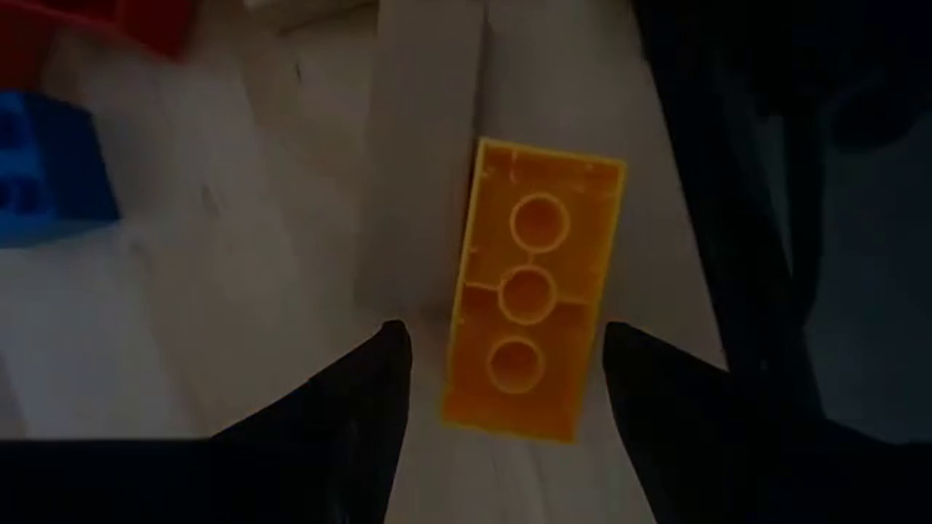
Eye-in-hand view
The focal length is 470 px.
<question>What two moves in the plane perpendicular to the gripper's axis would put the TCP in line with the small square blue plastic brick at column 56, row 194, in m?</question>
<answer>Move 0.110 m left and 0.033 m up.</answer>
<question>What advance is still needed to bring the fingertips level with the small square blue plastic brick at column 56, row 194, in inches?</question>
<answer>About 0.6 in.</answer>
